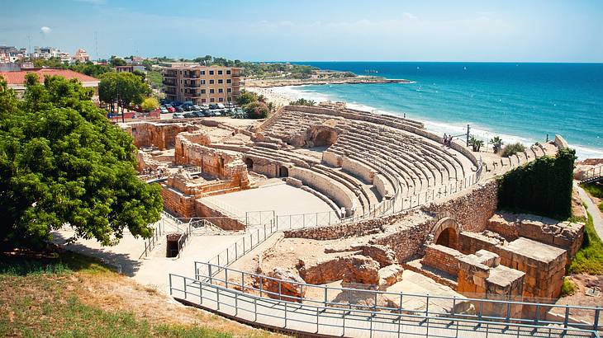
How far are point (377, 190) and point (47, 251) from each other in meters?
19.4

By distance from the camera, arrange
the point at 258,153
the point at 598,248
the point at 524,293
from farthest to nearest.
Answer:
the point at 258,153, the point at 598,248, the point at 524,293

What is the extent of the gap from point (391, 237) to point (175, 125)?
32346 mm

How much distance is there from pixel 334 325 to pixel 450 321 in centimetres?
320

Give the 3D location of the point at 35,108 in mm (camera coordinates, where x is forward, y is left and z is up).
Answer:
(19094, 10963, 2506)

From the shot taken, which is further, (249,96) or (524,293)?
(249,96)

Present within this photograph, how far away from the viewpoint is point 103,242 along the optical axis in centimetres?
1569

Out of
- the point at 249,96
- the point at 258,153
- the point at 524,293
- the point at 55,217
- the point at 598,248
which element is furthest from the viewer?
the point at 249,96

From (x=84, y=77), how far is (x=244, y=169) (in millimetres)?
38356

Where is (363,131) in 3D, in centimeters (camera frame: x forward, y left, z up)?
(3956, -533, 321)

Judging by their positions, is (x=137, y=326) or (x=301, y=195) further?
(x=301, y=195)

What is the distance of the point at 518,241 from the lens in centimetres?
2045

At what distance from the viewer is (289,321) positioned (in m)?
12.7

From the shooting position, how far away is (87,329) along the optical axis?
1098 cm

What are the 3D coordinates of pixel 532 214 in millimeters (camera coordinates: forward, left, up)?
(25359, -12658, -2513)

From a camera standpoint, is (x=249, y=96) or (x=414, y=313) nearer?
(x=414, y=313)

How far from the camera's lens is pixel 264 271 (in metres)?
17.5

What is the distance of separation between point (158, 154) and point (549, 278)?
114 ft

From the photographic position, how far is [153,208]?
17.5 m

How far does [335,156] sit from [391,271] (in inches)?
748

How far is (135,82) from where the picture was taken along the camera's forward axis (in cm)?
6319

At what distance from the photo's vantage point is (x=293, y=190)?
3378 cm

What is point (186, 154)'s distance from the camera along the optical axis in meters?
39.1
